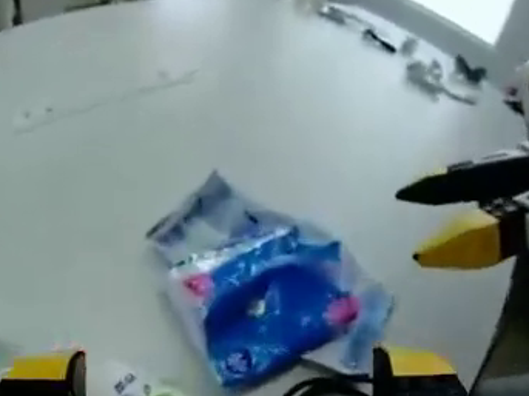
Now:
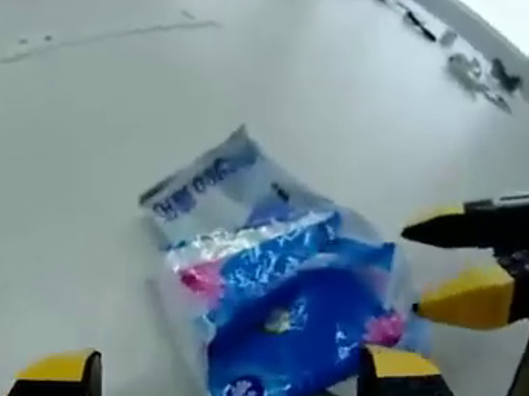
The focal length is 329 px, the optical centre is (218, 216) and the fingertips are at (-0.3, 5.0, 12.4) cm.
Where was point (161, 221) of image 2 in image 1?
[163, 248]
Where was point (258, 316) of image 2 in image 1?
[240, 305]
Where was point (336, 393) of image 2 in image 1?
[312, 358]
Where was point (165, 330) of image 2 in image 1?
[177, 325]
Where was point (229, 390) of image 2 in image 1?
[226, 360]
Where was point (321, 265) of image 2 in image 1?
[282, 264]
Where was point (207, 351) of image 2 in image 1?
[205, 334]
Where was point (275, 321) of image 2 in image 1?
[254, 307]
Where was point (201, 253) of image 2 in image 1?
[195, 267]
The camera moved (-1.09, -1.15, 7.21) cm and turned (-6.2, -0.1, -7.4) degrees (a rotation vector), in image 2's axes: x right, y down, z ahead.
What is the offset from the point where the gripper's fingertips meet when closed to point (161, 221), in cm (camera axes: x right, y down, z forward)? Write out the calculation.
Same point in image 1: (163, 248)
Lens distortion: too large to triangulate
Depth by eye ≈ 20.3 cm
Right of the camera = (x − centre x) × depth ÷ focal length = (161 − 218) × 20.3 ÷ 329 = -3.5 cm
Down from the camera = (y − centre y) × depth ÷ focal length = (221 − 216) × 20.3 ÷ 329 = 0.3 cm
From the fingertips = (right, down, depth) − fingertips = (-3.5, 0.3, 20.3) − (-0.3, 5.0, 12.4) = (-3.2, -4.7, 7.9) cm
Between the fingers? no
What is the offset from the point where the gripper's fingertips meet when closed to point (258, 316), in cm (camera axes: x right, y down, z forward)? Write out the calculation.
Same point in image 1: (240, 305)
Lens distortion: small
With the camera's turn undone = (240, 305) rotated by (6.2, 0.1, 7.4) degrees = (231, 270)
Parallax in y = 270 − 316 = -46 px
Pixels from centre = 270 − 216 = 54 px
Depth = (focal length × move down − pixels from centre × move ahead) ÷ parallax = (329 × (-1.15) − 54 × 7.21) ÷ (-46) = (-378.35 − 389.34) ÷ (-46) = -767.69 ÷ (-46) = 16.7 cm
Right of the camera ≈ 2.1 cm
Down from the camera ≈ 5.3 cm
From the fingertips = (right, down, depth) − fingertips = (2.1, 5.3, 16.7) − (-0.3, 5.0, 12.4) = (2.4, 0.3, 4.3) cm
Between the fingers? no
